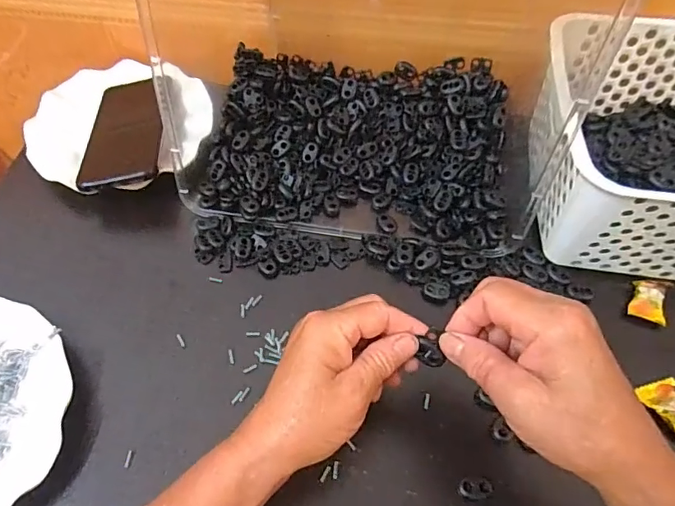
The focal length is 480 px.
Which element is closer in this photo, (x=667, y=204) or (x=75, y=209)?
(x=667, y=204)

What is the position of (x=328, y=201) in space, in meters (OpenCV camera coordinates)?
(-0.009, -0.046, 0.439)

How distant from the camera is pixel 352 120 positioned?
0.466 m

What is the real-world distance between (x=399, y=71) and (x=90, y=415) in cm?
39.6

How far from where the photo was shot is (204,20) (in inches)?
19.79

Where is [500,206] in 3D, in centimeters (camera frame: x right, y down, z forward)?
(13.6, -3.9, 42.3)

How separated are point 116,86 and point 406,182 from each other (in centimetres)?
33.7

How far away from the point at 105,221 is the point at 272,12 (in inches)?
10.24

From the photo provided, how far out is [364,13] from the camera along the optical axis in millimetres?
447

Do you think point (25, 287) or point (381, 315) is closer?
point (381, 315)

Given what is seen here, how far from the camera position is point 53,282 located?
387mm

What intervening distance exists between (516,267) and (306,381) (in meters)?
0.237

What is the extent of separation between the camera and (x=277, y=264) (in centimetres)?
41.2

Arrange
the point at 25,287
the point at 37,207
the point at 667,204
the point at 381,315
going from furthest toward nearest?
the point at 37,207
the point at 25,287
the point at 667,204
the point at 381,315

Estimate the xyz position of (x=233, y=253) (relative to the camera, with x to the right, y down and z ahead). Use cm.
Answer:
(-9.0, 0.0, 41.3)

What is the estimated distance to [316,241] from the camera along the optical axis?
42.7 centimetres

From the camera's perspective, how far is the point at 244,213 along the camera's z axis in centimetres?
42.9

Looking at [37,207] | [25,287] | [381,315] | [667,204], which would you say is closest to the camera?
[381,315]

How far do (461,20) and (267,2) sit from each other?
18.2cm

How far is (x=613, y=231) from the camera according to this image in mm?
368

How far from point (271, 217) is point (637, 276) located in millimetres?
305

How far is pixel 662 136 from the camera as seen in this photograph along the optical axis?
43.7 centimetres

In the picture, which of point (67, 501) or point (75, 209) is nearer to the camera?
point (67, 501)
